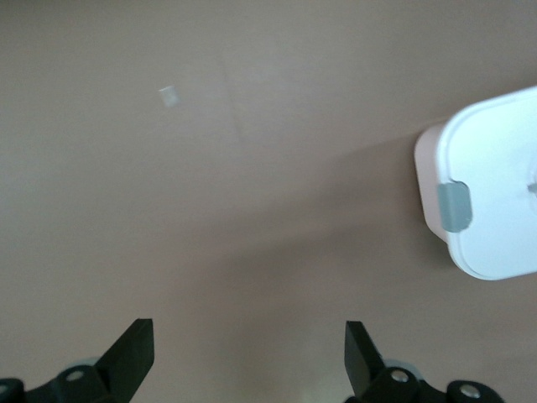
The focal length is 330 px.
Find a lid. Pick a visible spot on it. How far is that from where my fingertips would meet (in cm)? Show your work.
Where the fingertips would meet: at (250, 328), depth ≈ 16.4 cm
Lid: at (487, 144), depth ≈ 39.5 cm
Forward = object depth − fingertip depth = 39.5 − 16.4 = 23.1 cm
Right of the fingertips ≈ 27.6 cm
Down from the fingertips ≈ -13.6 cm
Straight-line distance = √(forward² + right² + down²) = √(23.1² + 27.6² + (-13.6)²) = 38.5 cm
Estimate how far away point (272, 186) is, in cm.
55.0
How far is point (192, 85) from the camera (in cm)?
51.4
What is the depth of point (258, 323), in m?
0.607
